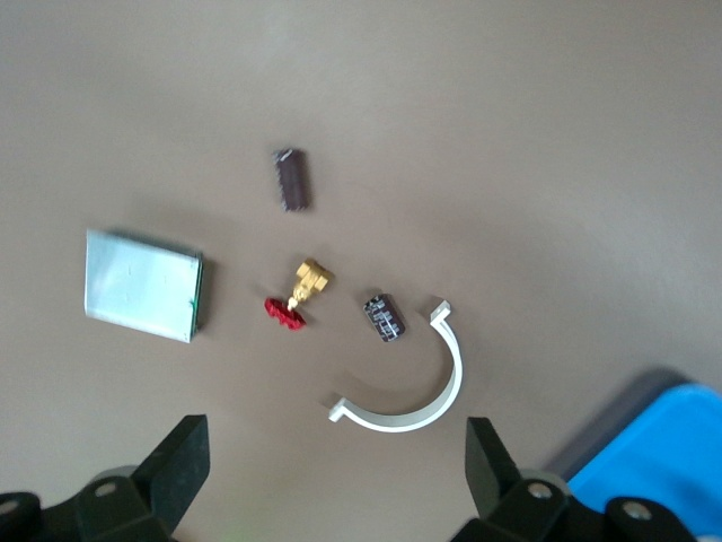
In the real world, how wide is the dark cylindrical capacitor seen at (381, 313)? Answer in a sentence. I'd estimate 31mm.
how long the dark cylindrical capacitor seen at (381, 313) in real life
Tell me briefly. 52mm.
